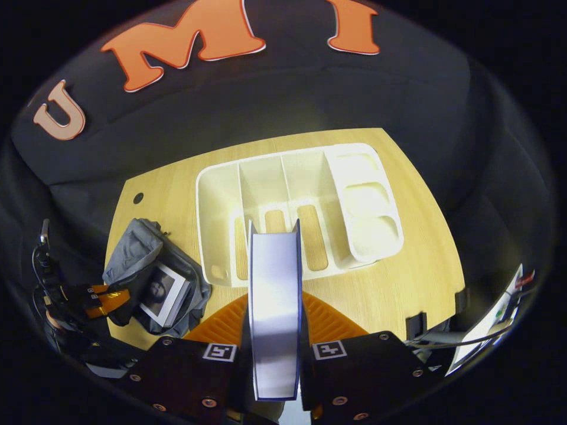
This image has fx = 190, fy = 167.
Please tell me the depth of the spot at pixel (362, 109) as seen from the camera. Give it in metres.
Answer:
Roughly 0.482 meters
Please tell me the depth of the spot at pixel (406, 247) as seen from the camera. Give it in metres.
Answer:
Roughly 0.375 meters
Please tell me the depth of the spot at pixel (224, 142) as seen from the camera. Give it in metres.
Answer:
Roughly 0.573 meters
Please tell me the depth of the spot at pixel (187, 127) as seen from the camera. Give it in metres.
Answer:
Roughly 0.464 meters
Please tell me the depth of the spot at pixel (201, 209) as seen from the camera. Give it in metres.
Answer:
Roughly 0.325 meters
